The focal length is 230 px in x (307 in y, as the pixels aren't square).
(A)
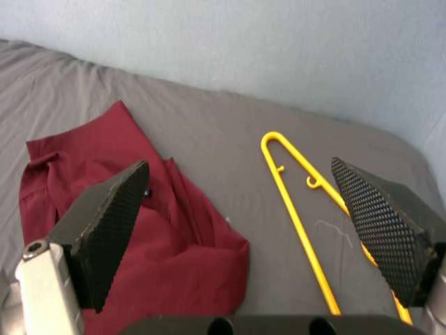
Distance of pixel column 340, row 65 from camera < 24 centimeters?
No
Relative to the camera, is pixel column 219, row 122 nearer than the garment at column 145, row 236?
No
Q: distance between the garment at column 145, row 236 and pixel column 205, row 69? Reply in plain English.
A string stretched from the garment at column 145, row 236 to pixel column 205, row 69 would measure 36.2 centimeters.
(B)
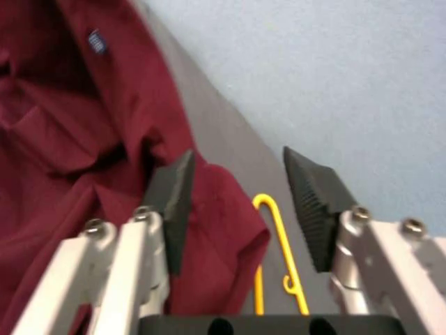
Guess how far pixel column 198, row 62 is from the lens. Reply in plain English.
From the viewpoint of this photo, pixel column 198, row 62 is 51.2 centimeters away.
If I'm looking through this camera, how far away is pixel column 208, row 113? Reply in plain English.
Relative to the camera, pixel column 208, row 113 sits at a depth of 43.5 centimeters.
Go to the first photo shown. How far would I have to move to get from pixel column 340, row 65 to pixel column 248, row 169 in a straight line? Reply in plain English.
The Euclidean distance from pixel column 340, row 65 to pixel column 248, row 169 measures 24.7 centimeters.
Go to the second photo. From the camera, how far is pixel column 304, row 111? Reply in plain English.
Measured from the camera, pixel column 304, row 111 is 41.8 centimeters away.
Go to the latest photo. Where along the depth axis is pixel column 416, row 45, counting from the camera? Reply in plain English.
The depth of pixel column 416, row 45 is 30.1 centimeters.
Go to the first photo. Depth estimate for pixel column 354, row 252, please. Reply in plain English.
The camera is separated from pixel column 354, row 252 by 34.1 centimeters.
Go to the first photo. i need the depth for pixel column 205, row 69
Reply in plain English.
The camera sees pixel column 205, row 69 at a depth of 56.8 centimeters.
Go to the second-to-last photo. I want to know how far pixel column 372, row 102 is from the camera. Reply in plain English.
Pixel column 372, row 102 lies at roughly 46.7 centimeters from the camera.
